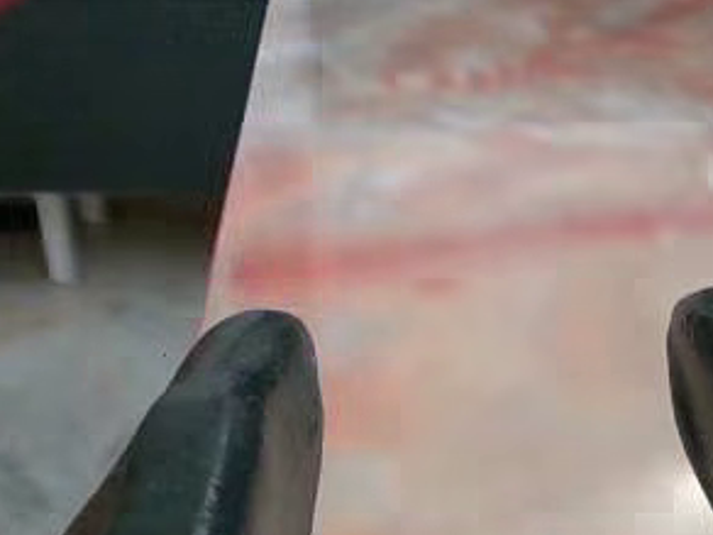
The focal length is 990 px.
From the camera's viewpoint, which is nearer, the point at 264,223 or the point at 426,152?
the point at 264,223

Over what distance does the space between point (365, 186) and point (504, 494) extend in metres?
0.157

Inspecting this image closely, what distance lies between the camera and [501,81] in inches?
17.67

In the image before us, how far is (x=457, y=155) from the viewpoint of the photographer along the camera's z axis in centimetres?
36.7

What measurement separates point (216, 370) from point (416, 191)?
25.7cm

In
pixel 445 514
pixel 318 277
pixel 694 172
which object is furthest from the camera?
pixel 694 172

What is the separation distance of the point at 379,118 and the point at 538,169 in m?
0.081

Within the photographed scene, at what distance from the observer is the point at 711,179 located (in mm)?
340

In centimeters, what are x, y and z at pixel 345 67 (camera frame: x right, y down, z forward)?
(-0.5, -9.6, 47.3)

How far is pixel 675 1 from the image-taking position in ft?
1.971

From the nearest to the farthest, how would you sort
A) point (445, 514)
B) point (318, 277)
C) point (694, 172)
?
point (445, 514) < point (318, 277) < point (694, 172)

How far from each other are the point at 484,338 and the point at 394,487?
6.0 centimetres

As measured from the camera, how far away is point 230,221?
31.4 cm

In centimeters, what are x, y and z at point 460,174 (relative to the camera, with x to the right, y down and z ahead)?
(3.7, -3.3, 34.9)

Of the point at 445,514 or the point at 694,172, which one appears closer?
the point at 445,514

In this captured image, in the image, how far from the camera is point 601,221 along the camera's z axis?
0.312 m

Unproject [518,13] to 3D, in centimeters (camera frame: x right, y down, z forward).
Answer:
(9.4, -14.8, 57.0)

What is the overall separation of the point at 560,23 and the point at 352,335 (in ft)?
1.160

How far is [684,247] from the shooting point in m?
0.295

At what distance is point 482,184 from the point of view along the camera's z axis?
34.0 centimetres

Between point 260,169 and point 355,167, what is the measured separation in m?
0.034

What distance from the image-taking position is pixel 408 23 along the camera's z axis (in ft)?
1.816
